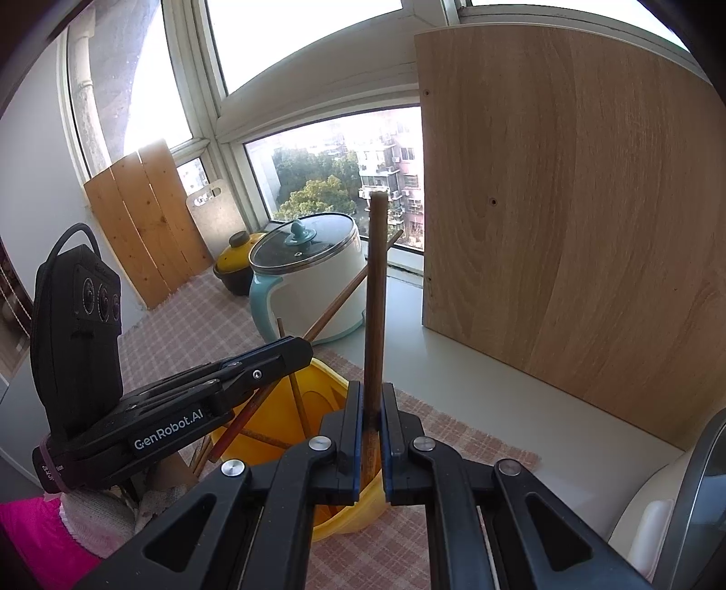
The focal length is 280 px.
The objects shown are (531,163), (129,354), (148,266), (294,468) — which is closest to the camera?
(294,468)

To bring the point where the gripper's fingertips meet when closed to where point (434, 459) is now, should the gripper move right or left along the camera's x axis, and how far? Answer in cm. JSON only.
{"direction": "right", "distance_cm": 1.9}

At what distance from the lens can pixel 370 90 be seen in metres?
0.299

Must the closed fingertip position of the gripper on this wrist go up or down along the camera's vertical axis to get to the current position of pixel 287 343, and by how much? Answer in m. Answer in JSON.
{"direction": "up", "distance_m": 0.020}

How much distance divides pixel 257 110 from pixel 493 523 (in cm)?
71.1

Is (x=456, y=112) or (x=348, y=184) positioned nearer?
(x=456, y=112)

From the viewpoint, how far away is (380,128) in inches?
15.95

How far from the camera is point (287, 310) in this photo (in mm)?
372

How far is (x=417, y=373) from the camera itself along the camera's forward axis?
1.207ft

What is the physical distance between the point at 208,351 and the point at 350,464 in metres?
0.502

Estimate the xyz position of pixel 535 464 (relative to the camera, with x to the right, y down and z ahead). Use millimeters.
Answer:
(185, 161, 231)

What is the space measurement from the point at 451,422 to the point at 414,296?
0.800 feet

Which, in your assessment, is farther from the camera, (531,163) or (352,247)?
(352,247)

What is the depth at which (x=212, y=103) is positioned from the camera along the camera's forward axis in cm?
53.3

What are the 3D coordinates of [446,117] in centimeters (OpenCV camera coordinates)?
(8.7, -21.4, 23.6)

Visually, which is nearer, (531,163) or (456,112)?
(531,163)

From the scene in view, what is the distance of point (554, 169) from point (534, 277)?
0.393 feet

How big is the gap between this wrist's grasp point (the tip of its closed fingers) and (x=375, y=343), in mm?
38

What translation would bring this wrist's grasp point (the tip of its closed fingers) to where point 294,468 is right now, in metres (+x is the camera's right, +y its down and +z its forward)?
(-0.021, 0.006, -0.061)

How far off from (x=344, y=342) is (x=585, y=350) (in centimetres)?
34.1

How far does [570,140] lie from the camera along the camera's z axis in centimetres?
16.4

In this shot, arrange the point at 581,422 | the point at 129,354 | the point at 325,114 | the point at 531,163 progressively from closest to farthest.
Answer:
the point at 531,163
the point at 581,422
the point at 325,114
the point at 129,354

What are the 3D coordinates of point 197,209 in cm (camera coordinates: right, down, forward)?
(-49.7, -31.5, 67.5)

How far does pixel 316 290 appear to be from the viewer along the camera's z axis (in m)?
0.367

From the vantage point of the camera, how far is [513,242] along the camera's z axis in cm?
26.3

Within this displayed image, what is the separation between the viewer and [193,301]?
0.633m

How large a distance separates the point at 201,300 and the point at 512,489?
738 mm
